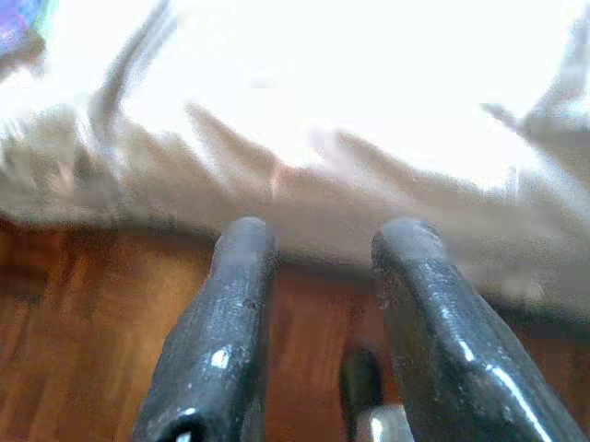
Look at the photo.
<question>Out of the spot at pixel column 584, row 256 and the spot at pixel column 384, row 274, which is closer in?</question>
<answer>The spot at pixel column 384, row 274, I think.</answer>
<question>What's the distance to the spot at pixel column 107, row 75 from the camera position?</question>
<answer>It's about 13.5 in away.</answer>
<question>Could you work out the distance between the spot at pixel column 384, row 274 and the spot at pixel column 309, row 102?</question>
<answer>Estimated: 9.7 in.</answer>
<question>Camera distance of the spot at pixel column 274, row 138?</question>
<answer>Close to 12.4 in.</answer>
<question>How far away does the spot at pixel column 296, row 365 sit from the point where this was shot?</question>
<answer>26.7 in, roughly.</answer>
